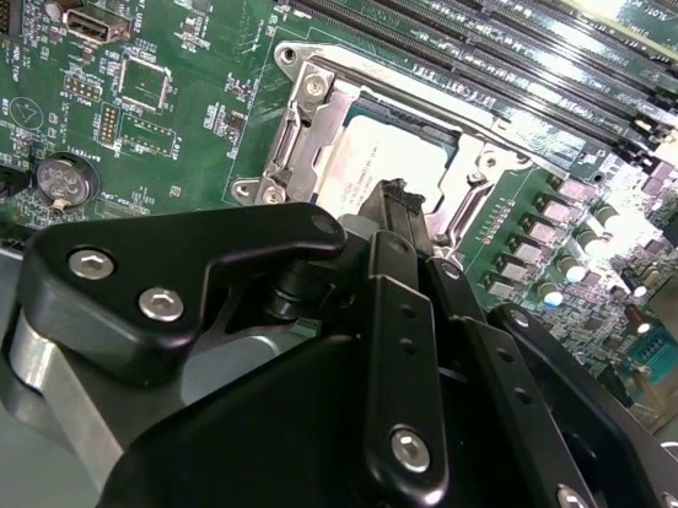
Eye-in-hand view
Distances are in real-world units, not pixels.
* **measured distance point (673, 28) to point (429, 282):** 13 centimeters
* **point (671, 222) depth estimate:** 19 centimeters
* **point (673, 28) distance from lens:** 15 centimeters
